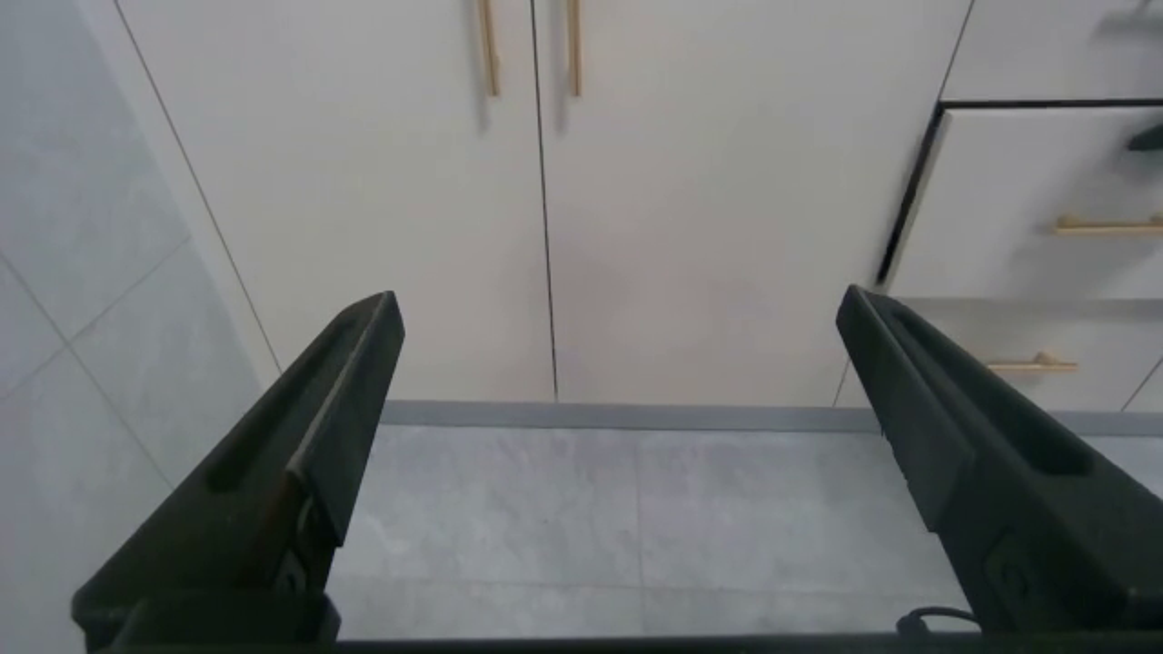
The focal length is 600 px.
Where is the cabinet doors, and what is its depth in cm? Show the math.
Location: (725, 200)
Opposite edges: (547, 202), (896, 202)
Size in pixels = 896 - 547 = 349 px
Actual size ≈ 39.8 cm
Distance = focal length · actual size / size in pixels = 600 · 39.8 / 349 = 68.4 cm
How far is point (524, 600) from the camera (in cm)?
79.1
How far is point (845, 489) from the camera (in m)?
0.909
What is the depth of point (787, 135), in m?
0.628
